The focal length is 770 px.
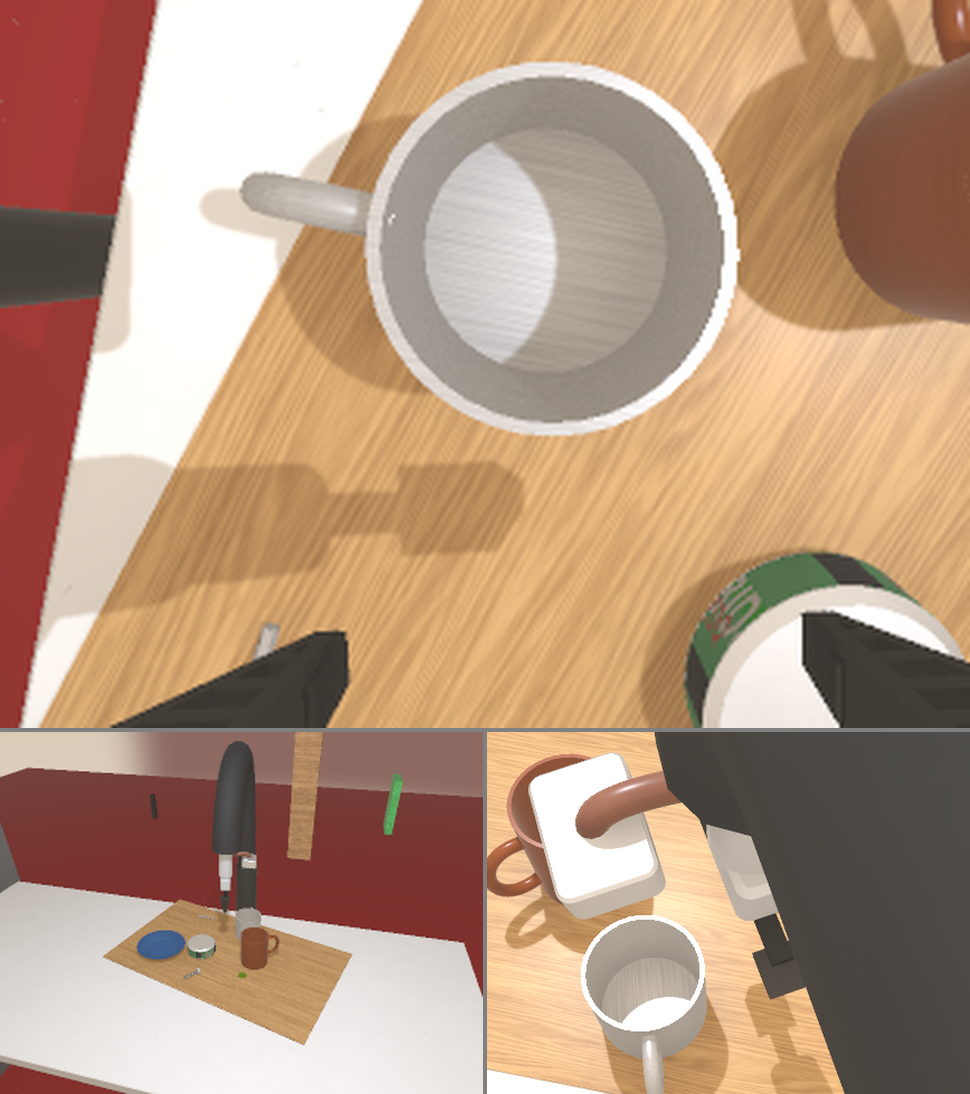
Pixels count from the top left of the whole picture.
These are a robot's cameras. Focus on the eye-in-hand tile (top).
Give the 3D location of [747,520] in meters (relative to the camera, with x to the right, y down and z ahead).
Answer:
(0.088, 0.053, 0.249)

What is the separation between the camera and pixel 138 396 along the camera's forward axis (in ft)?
0.84

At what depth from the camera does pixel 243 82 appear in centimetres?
24.0

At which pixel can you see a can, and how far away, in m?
(774,701), 0.220 m

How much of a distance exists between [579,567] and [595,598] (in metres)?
0.01

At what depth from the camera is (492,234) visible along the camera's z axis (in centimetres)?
23.6

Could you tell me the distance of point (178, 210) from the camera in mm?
247

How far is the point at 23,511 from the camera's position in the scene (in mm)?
1012

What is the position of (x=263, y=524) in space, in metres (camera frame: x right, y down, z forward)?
(-0.068, 0.050, 0.257)

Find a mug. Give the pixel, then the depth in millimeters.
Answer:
(539, 247), 236 millimeters

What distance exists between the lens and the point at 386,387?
24.9 centimetres

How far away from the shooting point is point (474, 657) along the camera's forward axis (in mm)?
260

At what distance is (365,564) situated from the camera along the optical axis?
0.845 ft

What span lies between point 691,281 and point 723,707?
0.13m
